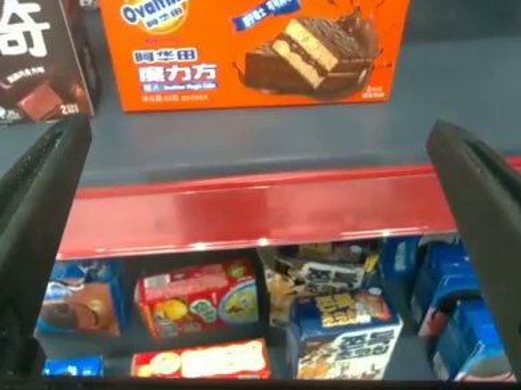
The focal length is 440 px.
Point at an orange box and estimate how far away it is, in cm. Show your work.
Position in the image: (255, 13)
Endpoints: (105, 24), (405, 10)
Size in pixels = √((405 − 105)² + (24 − 10)²) = 300 px
Real size ≈ 17.2 cm
Depth = focal length × real size ÷ size in pixels = 440 × 17.2 ÷ 300 = 25.2 cm
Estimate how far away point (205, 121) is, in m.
0.281
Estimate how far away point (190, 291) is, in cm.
54.5
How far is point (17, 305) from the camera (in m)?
0.082
